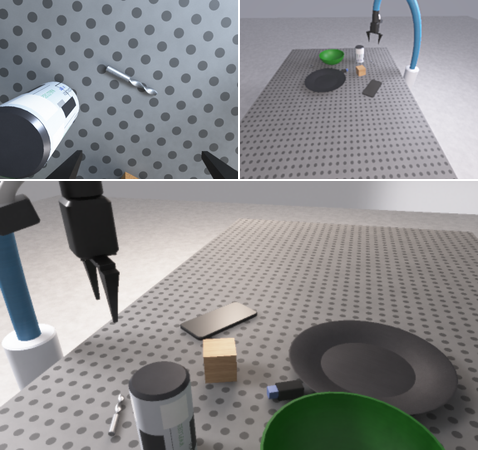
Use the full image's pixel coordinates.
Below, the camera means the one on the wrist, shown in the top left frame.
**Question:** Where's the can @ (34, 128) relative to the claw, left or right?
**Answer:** Hmm, left.

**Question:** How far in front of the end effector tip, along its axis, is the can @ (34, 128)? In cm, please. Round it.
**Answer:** 4cm or so.

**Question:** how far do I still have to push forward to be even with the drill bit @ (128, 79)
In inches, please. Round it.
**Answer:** About 6in, forward only.

